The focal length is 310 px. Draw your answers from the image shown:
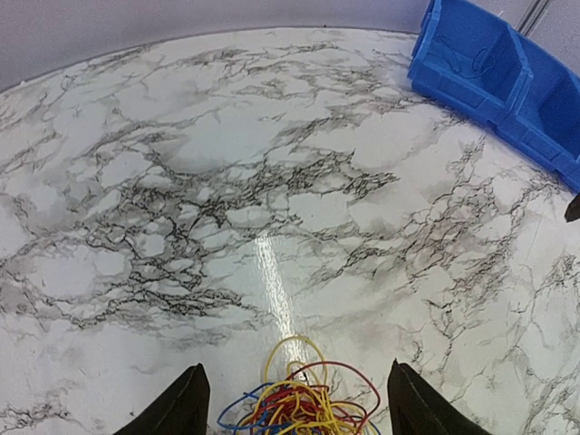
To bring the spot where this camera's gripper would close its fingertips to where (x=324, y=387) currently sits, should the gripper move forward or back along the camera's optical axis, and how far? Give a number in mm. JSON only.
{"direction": "forward", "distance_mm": 100}

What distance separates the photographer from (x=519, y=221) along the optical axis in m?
0.319

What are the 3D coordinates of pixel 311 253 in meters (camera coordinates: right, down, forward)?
(0.013, 0.026, 0.266)

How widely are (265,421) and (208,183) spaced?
212mm

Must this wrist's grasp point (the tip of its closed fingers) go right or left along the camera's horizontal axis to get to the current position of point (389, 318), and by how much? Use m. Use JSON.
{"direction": "right", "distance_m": 0.080}

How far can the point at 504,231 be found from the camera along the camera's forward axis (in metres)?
0.308

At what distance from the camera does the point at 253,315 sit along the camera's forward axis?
0.236m

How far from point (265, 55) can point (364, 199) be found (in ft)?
0.842

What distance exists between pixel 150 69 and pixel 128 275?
11.36 inches

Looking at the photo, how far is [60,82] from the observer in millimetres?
329

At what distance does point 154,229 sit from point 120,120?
0.158 metres

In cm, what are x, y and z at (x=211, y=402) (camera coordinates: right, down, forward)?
(-6.4, 13.7, 20.1)

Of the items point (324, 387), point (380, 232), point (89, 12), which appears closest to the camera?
point (324, 387)

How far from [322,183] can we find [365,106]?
0.462 ft

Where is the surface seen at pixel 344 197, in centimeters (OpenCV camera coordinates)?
(4.8, -2.6, 29.7)

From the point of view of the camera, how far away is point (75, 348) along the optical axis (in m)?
0.199

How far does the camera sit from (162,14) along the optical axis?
0.367 meters

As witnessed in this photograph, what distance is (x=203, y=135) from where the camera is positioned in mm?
309

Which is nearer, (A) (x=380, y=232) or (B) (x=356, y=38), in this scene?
(A) (x=380, y=232)

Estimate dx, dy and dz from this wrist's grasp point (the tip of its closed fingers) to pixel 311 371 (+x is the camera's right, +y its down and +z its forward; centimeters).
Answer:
(1.1, 6.3, 12.9)

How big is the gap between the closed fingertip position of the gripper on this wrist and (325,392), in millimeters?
119

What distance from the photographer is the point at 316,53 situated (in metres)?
0.404

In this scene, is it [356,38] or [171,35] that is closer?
[171,35]

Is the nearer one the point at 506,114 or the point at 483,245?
the point at 483,245

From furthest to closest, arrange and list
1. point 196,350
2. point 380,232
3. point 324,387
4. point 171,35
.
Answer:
point 171,35 → point 380,232 → point 196,350 → point 324,387

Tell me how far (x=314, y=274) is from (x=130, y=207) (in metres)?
0.182

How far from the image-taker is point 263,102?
342mm
